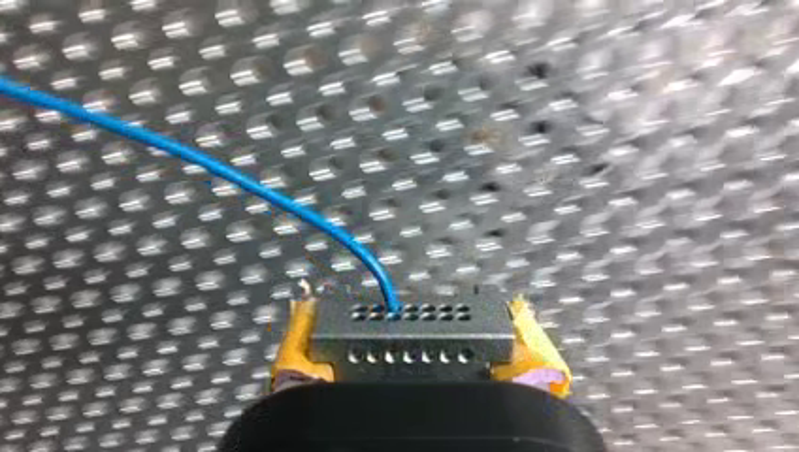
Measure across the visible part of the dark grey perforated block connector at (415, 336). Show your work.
Physical span ≈ 3.9 cm
Endpoints: (313, 336), (511, 336)
Span in pixels = 511 - 313 = 198 px
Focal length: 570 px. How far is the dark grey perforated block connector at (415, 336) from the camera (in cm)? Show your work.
Depth = focal length × physical span / span in pixels = 570 × 3.9 / 198 = 11.2 cm
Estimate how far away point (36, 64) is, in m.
0.211
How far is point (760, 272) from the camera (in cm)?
22.3
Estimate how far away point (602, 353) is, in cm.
24.4
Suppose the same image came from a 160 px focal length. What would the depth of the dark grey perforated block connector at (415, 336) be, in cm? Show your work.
Depth = focal length × physical span / span in pixels = 160 × 3.9 / 198 = 3.2 cm
